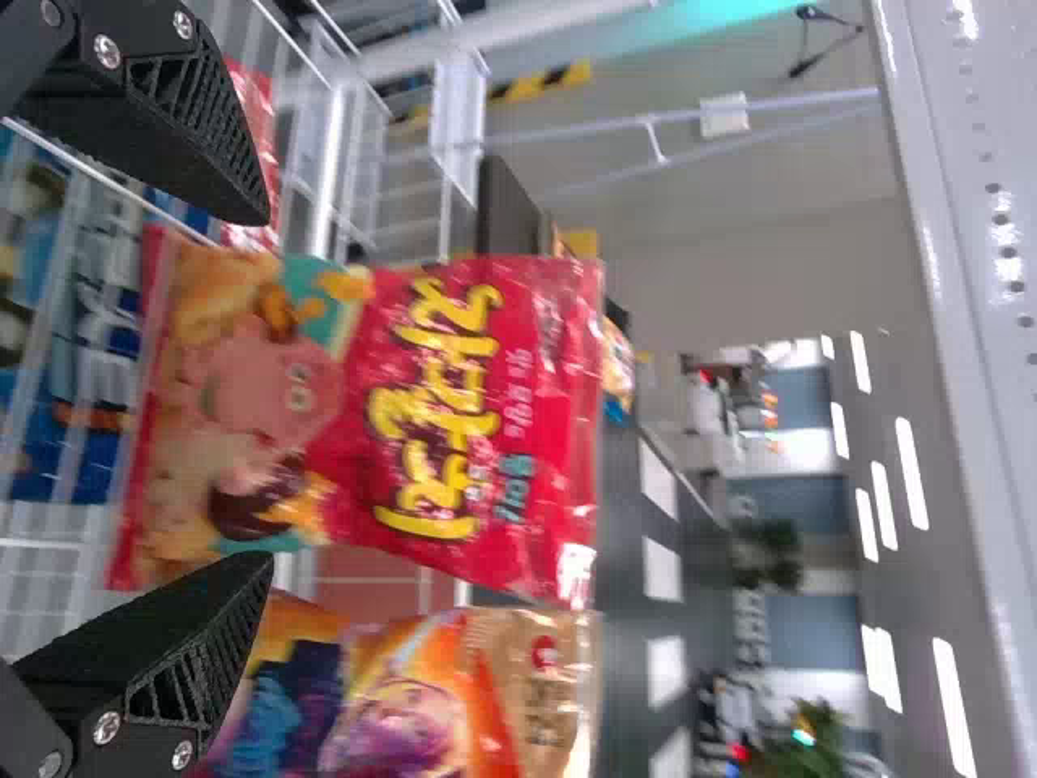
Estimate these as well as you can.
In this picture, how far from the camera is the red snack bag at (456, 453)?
roughly 11.1 in
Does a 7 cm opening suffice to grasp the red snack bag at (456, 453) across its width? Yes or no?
no
